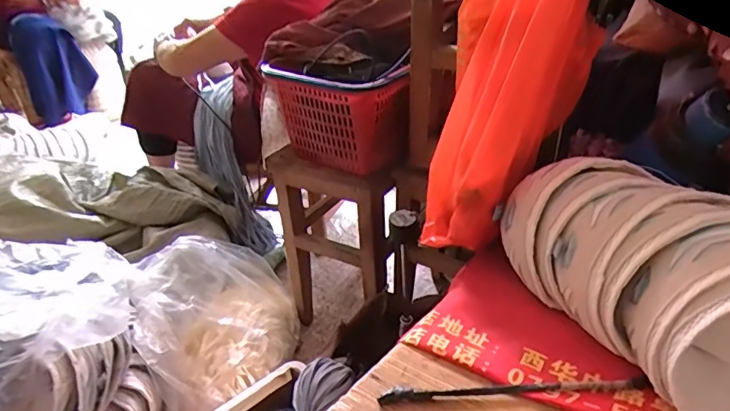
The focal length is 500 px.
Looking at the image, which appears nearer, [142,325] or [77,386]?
[77,386]

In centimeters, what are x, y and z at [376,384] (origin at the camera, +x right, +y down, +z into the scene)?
(1.0, 15.7, 44.1)

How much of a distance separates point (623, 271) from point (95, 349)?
28.09 inches

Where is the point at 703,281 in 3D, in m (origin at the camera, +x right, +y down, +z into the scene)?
(0.230, 0.051, 0.342)

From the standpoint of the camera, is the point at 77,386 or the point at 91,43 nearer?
the point at 77,386

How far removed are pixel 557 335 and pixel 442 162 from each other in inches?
8.63

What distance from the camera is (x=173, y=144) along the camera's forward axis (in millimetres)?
1575

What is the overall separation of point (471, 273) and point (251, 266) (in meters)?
0.67

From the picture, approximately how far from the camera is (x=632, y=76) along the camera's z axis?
683 mm

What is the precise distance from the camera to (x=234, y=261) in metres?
1.09

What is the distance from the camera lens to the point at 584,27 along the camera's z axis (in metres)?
0.47

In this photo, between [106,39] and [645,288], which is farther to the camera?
[106,39]

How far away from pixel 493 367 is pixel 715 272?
0.19 metres

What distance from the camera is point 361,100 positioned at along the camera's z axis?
775 mm

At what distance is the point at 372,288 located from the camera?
94.9cm

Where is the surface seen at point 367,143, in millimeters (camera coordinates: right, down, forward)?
(4, -102, 822)

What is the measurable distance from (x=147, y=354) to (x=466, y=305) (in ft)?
2.06

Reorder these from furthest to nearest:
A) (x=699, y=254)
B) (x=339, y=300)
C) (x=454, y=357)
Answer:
(x=339, y=300), (x=454, y=357), (x=699, y=254)

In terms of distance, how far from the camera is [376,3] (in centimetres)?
93.6

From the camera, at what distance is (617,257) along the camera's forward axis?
1.298 feet

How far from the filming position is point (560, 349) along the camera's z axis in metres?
0.46

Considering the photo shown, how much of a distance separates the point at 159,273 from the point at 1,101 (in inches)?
51.81

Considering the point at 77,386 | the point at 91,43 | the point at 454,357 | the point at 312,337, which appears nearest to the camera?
the point at 454,357
